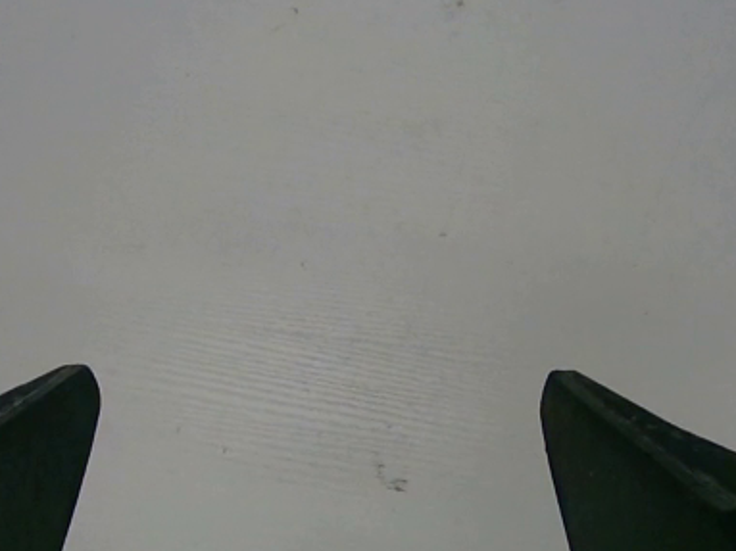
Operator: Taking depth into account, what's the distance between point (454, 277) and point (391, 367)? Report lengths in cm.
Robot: 5.7
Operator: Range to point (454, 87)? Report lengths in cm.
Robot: 41.2
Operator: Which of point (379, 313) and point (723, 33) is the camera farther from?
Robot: point (723, 33)
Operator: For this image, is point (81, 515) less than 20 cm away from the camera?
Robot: No.
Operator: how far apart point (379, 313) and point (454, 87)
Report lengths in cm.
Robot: 13.4
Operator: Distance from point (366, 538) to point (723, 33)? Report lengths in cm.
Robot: 34.1
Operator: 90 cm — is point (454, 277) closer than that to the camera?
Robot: Yes.
